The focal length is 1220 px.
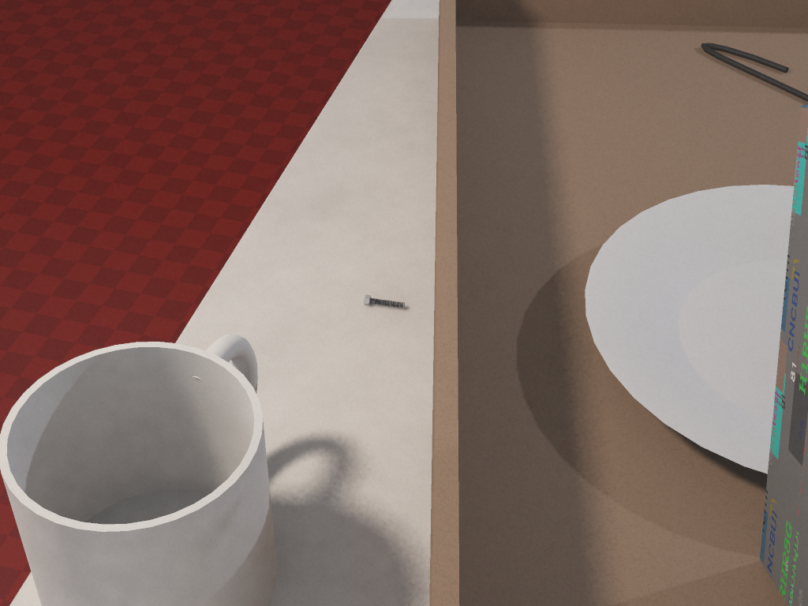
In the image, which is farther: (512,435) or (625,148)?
(625,148)

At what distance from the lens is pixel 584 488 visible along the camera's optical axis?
20.35 inches

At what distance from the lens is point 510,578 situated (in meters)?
0.481

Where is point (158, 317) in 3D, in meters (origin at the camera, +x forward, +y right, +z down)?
(1.657, -0.332, 0.020)

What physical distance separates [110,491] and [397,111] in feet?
1.106

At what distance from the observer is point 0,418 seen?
151.0 centimetres

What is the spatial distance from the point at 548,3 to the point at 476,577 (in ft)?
1.536

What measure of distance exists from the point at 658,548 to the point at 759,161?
299 millimetres

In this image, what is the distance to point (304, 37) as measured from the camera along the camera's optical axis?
2259 millimetres

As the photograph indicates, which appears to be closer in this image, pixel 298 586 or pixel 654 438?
pixel 298 586

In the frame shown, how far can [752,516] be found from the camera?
506 millimetres

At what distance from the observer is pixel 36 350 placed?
1.604 m

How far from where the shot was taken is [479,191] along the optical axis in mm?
682

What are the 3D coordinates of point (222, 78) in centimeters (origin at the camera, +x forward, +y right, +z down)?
(214.3, -31.7, -39.3)

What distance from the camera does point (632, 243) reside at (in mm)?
619

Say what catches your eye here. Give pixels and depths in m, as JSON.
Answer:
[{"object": "bolt", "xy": [382, 302], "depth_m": 0.608}]

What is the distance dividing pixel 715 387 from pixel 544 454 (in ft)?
0.295

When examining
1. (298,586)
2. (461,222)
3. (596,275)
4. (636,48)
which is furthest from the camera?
(636,48)
